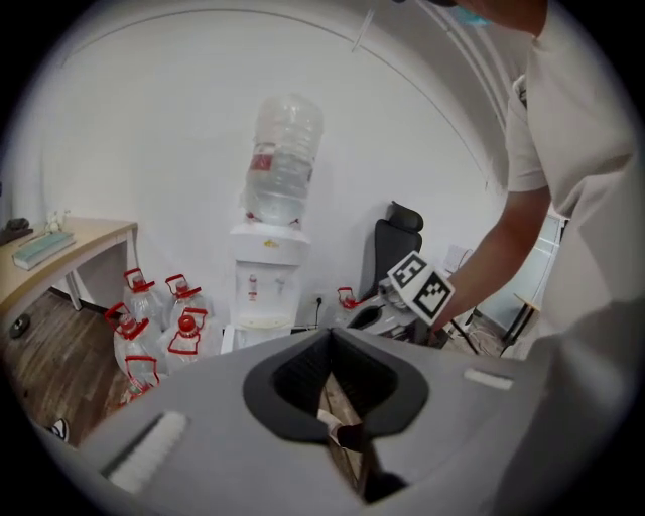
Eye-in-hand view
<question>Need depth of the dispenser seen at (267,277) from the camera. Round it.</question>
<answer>I'd say 58 centimeters.</answer>
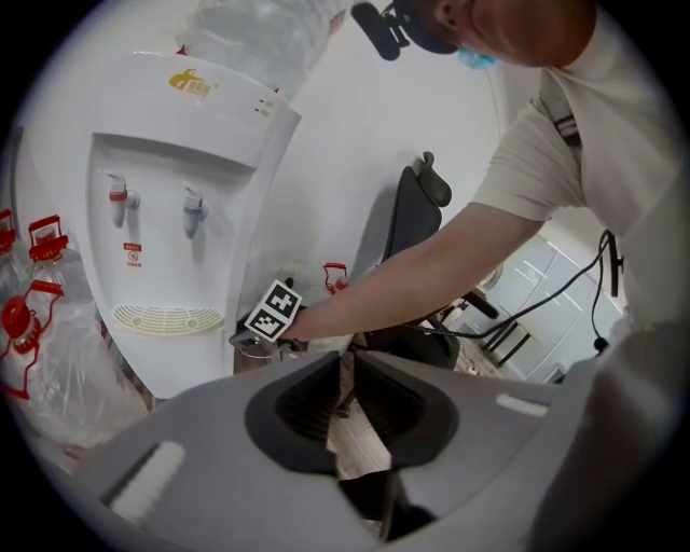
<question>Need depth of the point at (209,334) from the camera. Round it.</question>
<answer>I'd say 28 centimeters.</answer>
